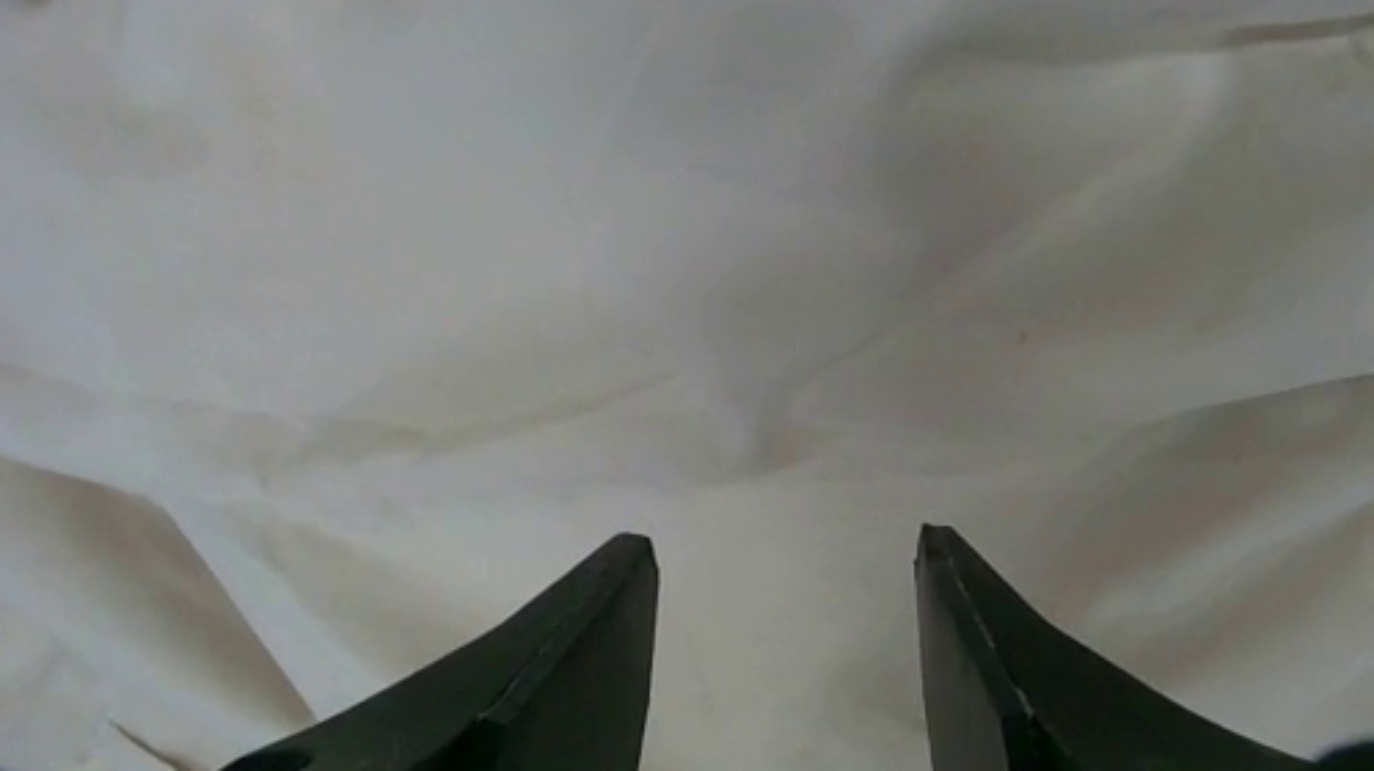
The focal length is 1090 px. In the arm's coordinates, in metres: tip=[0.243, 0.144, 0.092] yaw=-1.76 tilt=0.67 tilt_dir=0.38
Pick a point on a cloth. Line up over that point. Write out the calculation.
Cloth: at (766, 158)
Spot straight below the gripper: (930, 412)
Offset right in the picture ≈ -0.031 m
Offset up in the picture ≈ 0.047 m
Picture right, in the arm's axes = (cos(yaw), sin(yaw)) = (cos(-1.76), sin(-1.76)) = (-0.188, -0.982)
Picture up, in the arm's axes = (-sin(yaw), cos(yaw)) = (0.982, -0.188)
Move = offset right · picture right + offset up · picture up = -0.031 · (-0.188, -0.982) + 0.047 · (0.982, -0.188) = (0.052, 0.022) m
Target = tip + move = (0.243, 0.144) + (0.052, 0.022) = (0.295, 0.166) m
Distance to move = √(0.052² + 0.022²) = 0.056 m
Already lined up (within 0.02 m)? 0.056 ≥ 0.02, so no
